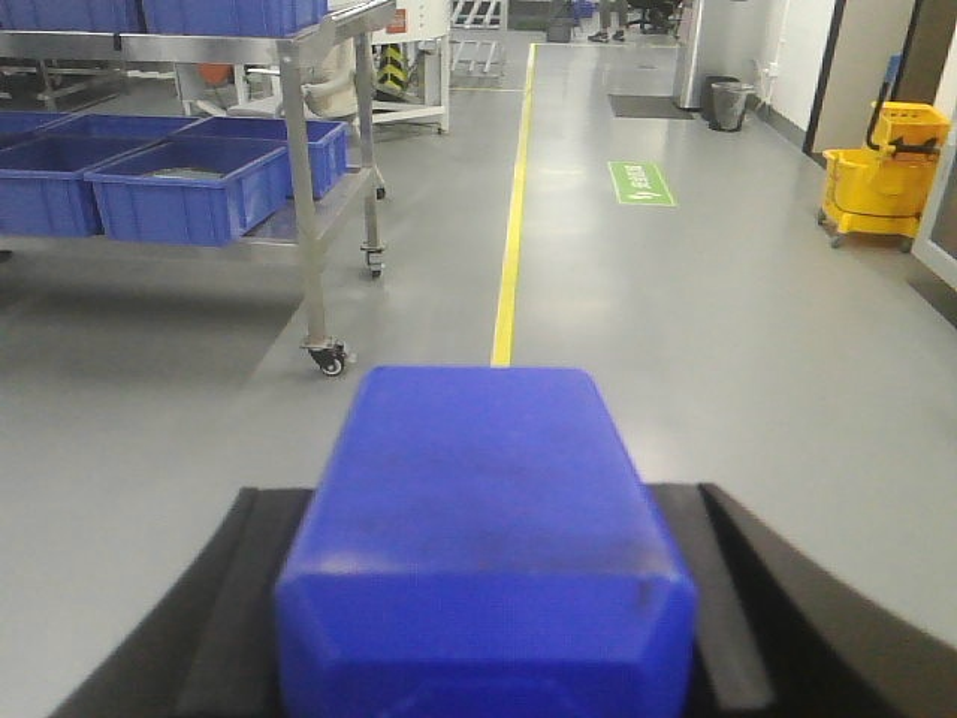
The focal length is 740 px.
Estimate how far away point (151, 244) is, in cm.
181.4
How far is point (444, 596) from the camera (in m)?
0.07
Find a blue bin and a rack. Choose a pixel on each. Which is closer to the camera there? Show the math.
Blue bin: pixel (483, 564), depth ≈ 7.4 cm
Rack: pixel (304, 228), depth ≈ 177.8 cm
Depths: 7.4 < 177.8
Closer to the camera: blue bin
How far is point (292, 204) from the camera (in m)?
2.04
